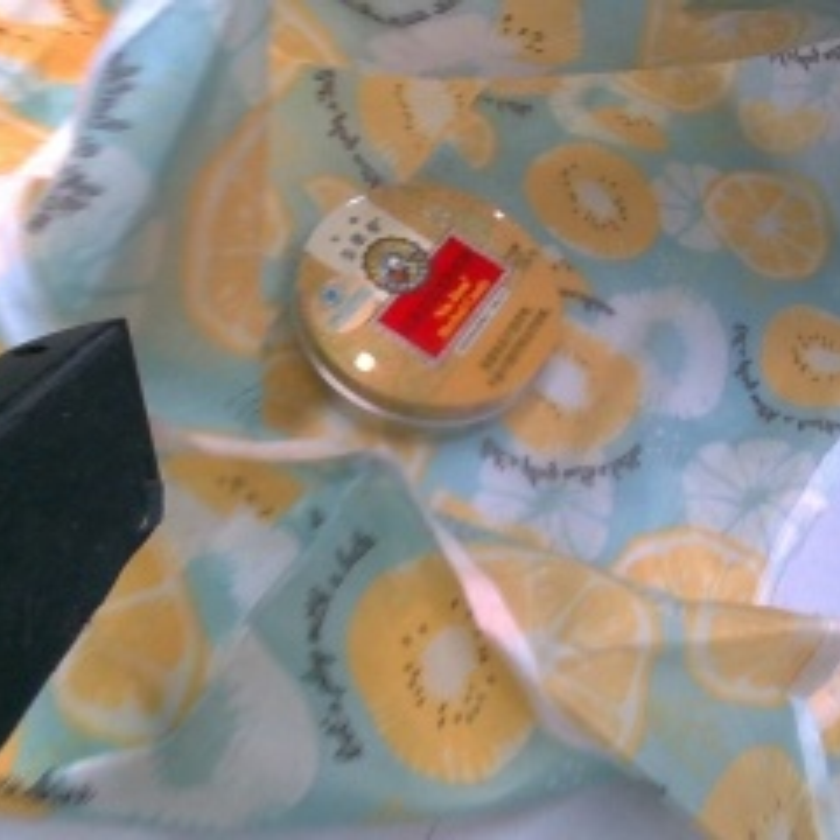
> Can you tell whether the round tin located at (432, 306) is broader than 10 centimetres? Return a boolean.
false
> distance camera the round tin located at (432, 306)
7.8 inches
